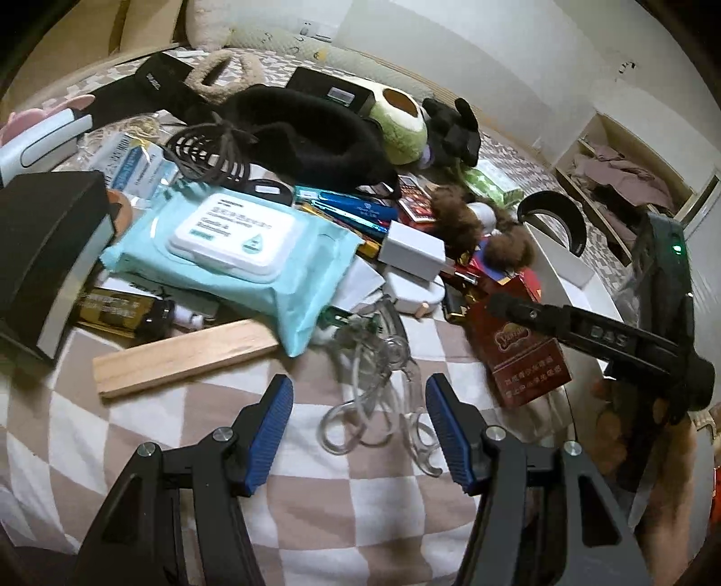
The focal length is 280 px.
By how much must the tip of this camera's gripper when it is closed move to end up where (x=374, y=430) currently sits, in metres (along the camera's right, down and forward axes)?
(0.009, 0.028, 0.005)

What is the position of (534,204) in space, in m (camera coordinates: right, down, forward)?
(0.364, -0.216, 0.456)

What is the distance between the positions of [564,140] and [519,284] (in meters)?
1.71

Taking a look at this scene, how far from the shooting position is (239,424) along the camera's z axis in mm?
81

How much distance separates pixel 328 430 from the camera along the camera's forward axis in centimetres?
12.6

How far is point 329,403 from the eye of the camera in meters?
0.14

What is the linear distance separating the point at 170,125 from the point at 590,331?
46.0 centimetres

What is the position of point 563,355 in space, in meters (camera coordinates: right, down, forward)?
(0.136, 0.030, 0.144)

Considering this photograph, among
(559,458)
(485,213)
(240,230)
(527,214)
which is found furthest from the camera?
(527,214)

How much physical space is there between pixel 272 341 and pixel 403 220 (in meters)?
0.19

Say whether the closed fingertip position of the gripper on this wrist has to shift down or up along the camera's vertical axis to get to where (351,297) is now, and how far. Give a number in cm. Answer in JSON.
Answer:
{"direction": "up", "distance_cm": 4.3}

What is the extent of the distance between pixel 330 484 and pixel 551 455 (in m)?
0.09

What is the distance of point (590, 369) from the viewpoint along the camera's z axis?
0.20 meters

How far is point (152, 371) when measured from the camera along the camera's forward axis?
0.10 meters

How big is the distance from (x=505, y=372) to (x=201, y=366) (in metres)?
0.19

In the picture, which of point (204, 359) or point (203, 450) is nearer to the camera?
point (203, 450)

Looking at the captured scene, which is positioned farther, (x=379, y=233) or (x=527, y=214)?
(x=527, y=214)

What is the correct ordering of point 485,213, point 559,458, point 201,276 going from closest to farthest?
1. point 559,458
2. point 201,276
3. point 485,213

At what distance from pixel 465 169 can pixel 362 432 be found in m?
0.45

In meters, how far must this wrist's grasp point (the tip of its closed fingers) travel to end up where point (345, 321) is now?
0.04

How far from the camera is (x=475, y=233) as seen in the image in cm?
23.0

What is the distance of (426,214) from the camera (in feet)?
0.89

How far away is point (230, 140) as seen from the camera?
156 millimetres

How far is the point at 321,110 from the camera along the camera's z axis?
0.741 feet

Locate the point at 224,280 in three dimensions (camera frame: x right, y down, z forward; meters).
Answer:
(-0.067, -0.015, 0.127)

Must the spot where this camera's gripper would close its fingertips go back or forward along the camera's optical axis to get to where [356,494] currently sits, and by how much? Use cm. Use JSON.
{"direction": "back", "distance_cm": 2.0}

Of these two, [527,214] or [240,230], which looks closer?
[240,230]
